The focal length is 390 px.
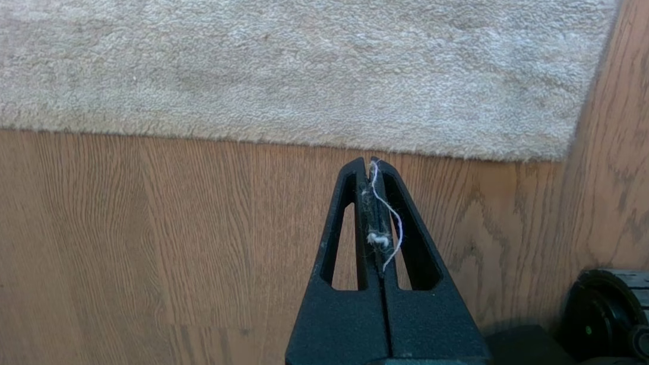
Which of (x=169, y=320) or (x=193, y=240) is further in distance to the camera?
(x=169, y=320)

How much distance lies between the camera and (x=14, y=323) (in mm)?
597

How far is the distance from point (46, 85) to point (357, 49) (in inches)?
13.24

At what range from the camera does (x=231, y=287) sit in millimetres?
522

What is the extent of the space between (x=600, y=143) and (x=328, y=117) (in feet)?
1.010

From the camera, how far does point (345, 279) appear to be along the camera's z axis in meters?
0.507

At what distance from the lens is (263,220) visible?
1.572ft

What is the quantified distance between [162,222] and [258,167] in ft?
0.490

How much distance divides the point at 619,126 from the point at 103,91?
1.853 ft

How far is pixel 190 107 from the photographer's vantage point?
0.419 m

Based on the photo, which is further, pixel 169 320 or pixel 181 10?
pixel 169 320

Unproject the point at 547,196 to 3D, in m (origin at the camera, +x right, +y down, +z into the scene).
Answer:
(0.267, 0.016, 0.451)

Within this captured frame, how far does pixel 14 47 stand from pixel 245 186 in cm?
27.7

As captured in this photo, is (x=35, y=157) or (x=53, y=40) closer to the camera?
(x=53, y=40)

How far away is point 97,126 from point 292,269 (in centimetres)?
28.5

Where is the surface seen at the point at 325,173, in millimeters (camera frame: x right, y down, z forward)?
(1, -10, 453)

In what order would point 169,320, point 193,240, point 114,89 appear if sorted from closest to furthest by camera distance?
point 114,89 < point 193,240 < point 169,320

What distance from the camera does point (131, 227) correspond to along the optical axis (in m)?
0.496

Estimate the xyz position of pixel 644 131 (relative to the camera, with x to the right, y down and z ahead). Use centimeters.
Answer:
(35.5, -5.7, 41.4)

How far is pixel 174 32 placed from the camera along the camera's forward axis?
1.284 ft

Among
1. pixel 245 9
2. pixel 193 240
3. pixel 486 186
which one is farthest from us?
pixel 193 240

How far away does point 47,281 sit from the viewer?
553 mm

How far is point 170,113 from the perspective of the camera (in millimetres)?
422
